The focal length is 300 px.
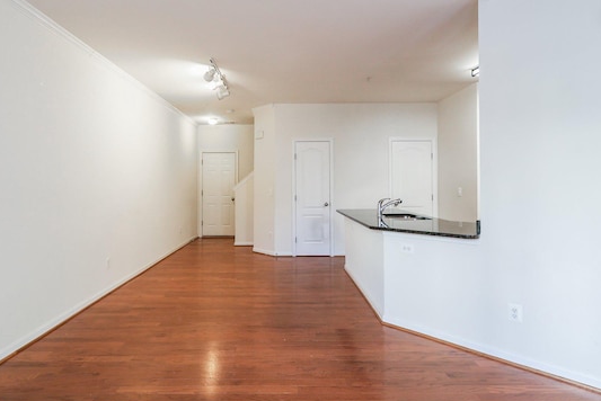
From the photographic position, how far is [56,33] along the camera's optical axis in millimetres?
2429

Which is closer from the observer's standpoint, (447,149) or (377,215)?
(377,215)

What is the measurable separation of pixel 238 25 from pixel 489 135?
2251 mm

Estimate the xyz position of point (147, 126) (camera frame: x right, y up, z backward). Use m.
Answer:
(-2.30, 1.11, -4.25)

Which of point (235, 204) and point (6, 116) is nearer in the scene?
point (6, 116)

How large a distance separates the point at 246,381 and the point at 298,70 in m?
3.30

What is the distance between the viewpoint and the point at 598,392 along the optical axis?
1.98 meters

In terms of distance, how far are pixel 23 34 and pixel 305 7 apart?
87.4 inches

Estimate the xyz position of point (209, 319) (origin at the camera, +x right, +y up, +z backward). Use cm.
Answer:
(-88, -112, -284)

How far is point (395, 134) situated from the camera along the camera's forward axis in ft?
17.7

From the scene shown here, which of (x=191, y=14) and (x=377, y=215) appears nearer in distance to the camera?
(x=191, y=14)

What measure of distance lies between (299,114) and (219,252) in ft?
9.81

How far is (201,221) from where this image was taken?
23.6 ft

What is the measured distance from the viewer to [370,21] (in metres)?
2.60

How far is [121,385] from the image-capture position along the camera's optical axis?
73.5 inches

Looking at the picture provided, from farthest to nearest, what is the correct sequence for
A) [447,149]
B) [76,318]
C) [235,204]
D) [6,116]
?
[235,204]
[447,149]
[76,318]
[6,116]

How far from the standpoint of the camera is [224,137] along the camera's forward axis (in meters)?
7.07

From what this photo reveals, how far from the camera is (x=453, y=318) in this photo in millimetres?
2521

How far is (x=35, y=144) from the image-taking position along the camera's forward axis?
7.51 ft

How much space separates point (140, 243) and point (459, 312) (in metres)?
3.91

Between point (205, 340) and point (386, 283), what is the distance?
5.44 ft

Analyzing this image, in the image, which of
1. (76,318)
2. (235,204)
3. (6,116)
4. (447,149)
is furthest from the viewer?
(235,204)

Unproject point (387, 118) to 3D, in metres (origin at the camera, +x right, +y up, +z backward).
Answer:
(1.53, 1.48, -5.37)
